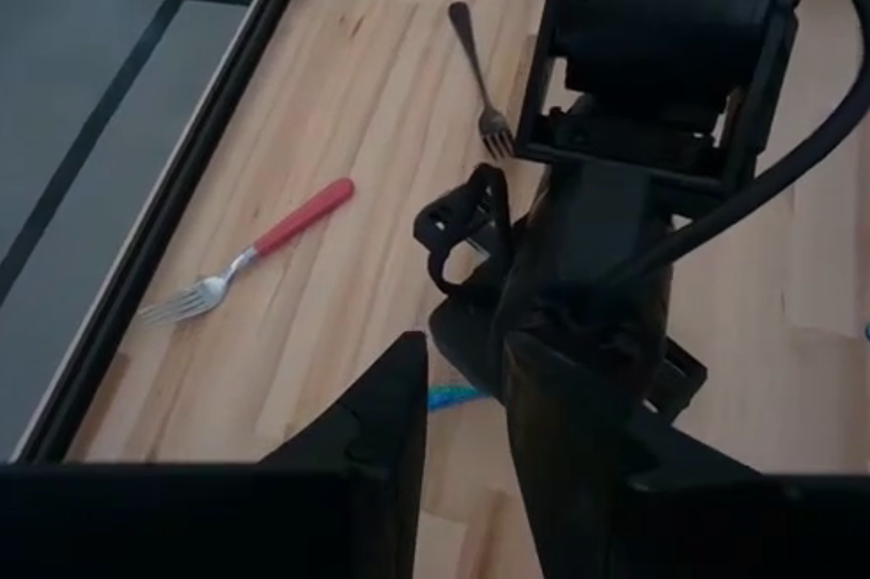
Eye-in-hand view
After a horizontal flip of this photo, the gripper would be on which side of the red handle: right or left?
Left.
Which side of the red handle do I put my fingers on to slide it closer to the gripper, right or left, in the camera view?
Left.
